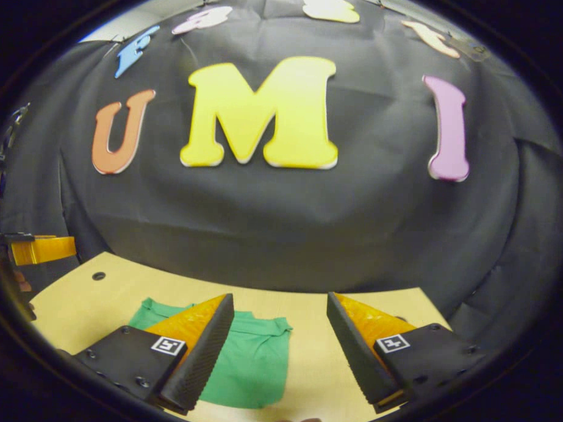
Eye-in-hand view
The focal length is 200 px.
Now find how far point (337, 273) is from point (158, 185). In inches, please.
20.2 inches.
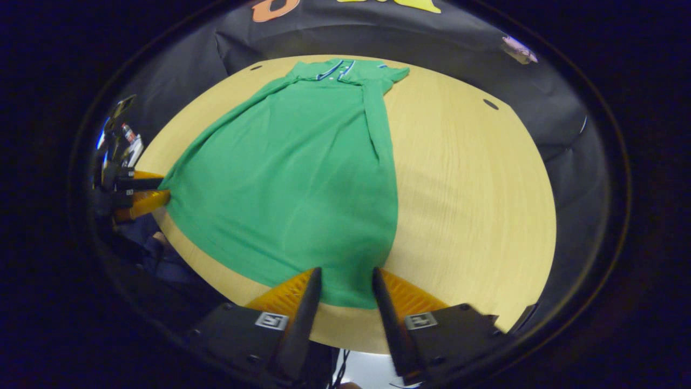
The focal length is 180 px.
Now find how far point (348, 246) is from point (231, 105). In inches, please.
16.3 inches.
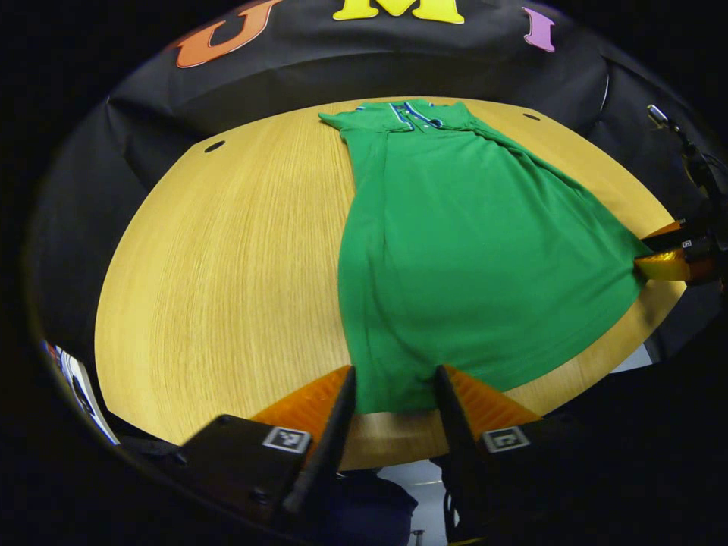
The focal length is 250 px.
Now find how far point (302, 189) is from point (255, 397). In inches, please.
8.7 inches.
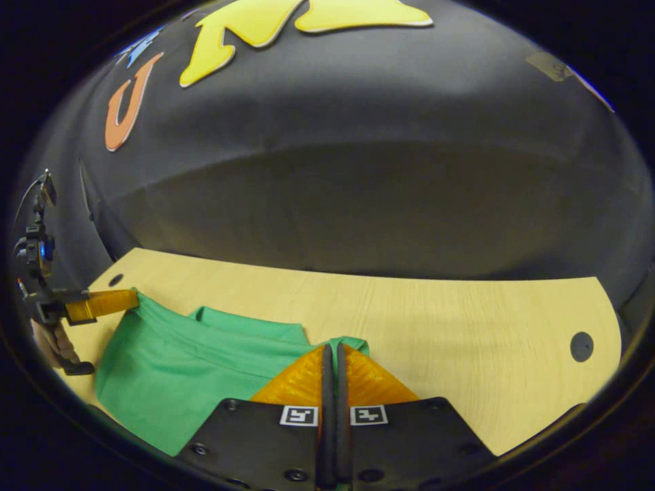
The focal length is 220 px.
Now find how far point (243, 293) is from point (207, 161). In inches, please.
8.3 inches.
